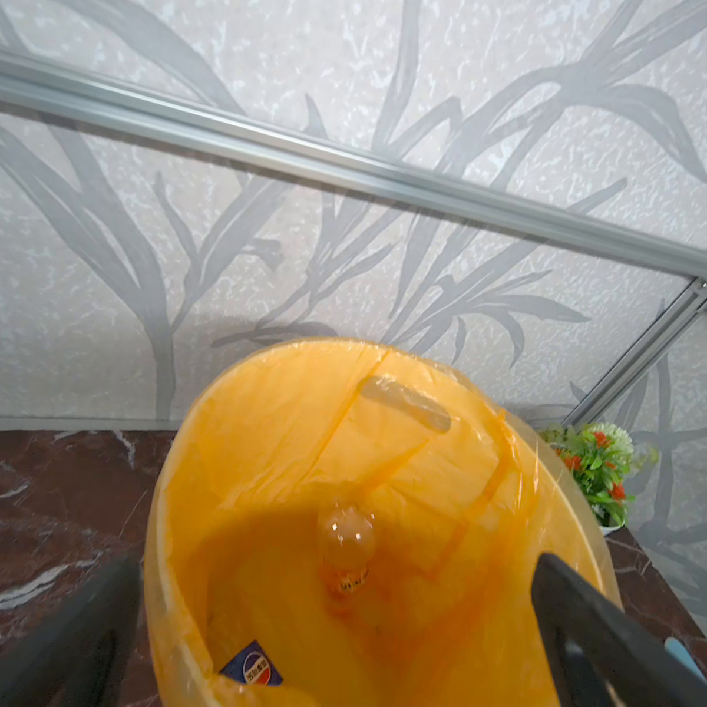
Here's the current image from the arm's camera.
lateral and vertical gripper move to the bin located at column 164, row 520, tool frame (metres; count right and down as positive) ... [-0.08, 0.06]
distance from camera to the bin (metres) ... 0.18
